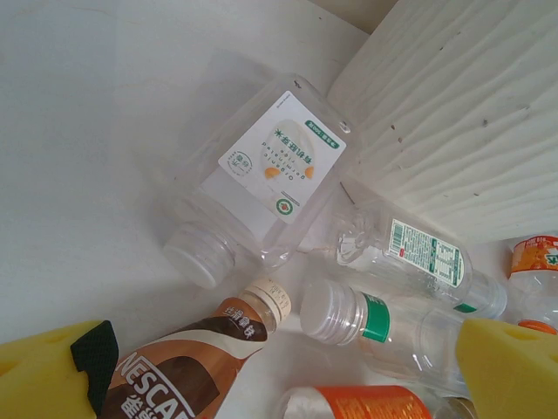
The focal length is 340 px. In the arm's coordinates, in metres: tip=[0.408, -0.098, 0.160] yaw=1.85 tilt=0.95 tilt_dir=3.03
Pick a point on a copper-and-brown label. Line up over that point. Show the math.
Copper-and-brown label: at (179, 377)
Spot straight below the gripper: (194, 345)
Error right in the image ≈ -0.008 m
Error up in the image ≈ -0.014 m
Image right, in the arm's axes = (cos(yaw), sin(yaw)) = (cos(1.85), sin(1.85)) = (-0.276, 0.961)
Image up, in the arm's axes = (-sin(yaw), cos(yaw)) = (-0.961, -0.276)
Move = error right · image right + error up · image up = -0.008 · (-0.276, 0.961) + (-0.014) · (-0.961, -0.276) = (0.016, -0.004) m
New position = tip + move = (0.408, -0.098) + (0.016, -0.004) = (0.424, -0.102) m
Distance to move = √(0.016² + (-0.004)²) = 0.016 m
Lined up before the move (within 0.02 m)? 0.016 < 0.02, so yes
